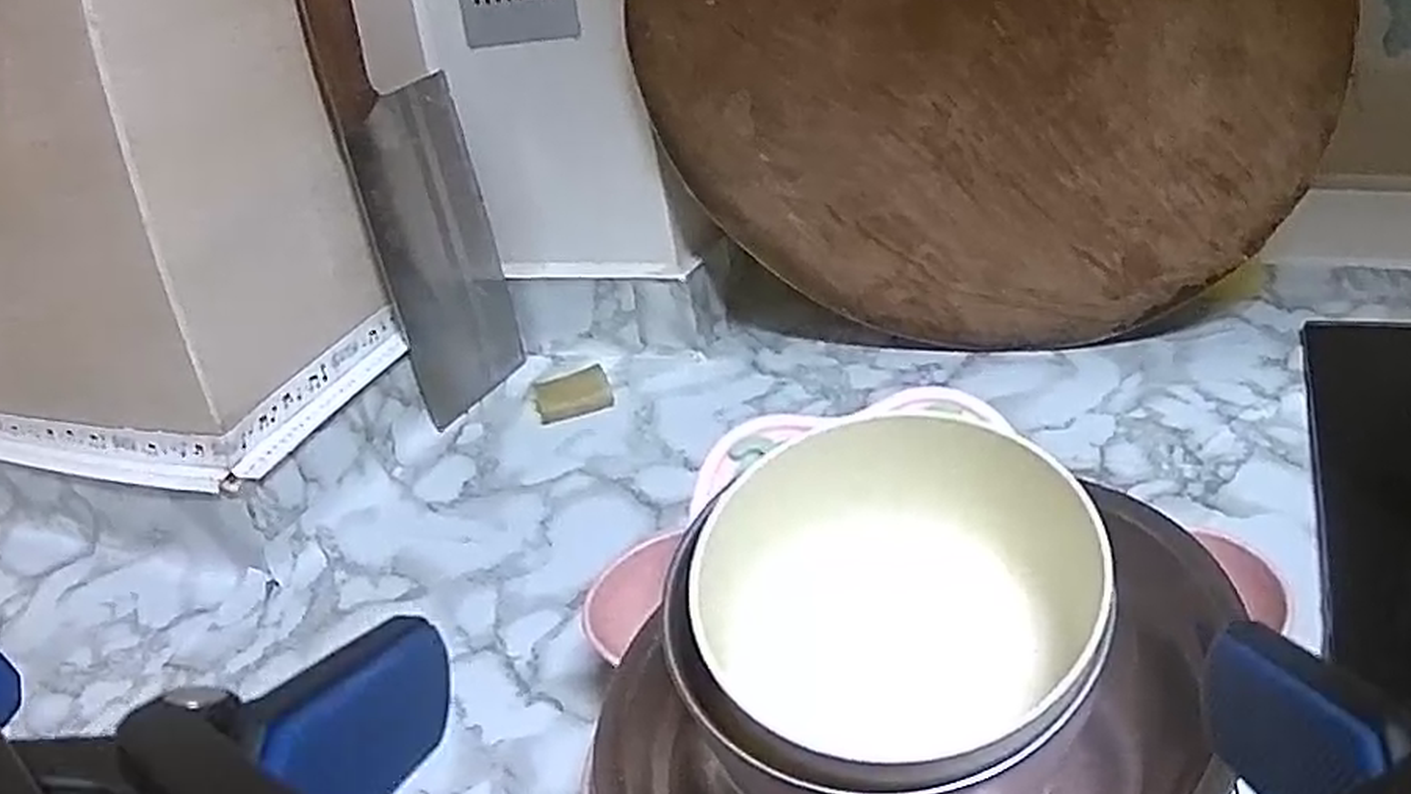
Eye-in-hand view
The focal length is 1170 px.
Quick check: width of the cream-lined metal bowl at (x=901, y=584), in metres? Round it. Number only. 0.11
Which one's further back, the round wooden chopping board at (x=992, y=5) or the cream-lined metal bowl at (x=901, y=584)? round wooden chopping board
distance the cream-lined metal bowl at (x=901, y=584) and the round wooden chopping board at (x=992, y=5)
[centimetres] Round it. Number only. 33
